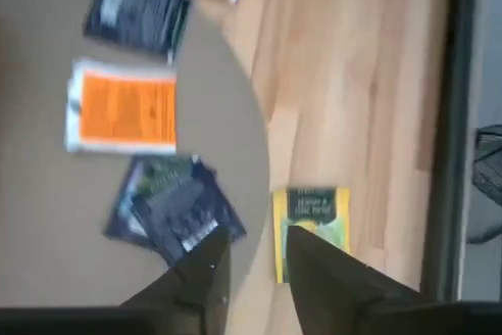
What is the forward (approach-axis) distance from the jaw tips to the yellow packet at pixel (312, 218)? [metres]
0.149
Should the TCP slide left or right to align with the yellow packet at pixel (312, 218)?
right
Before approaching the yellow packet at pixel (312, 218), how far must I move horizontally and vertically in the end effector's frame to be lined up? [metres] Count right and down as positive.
(0.057, 0.067)
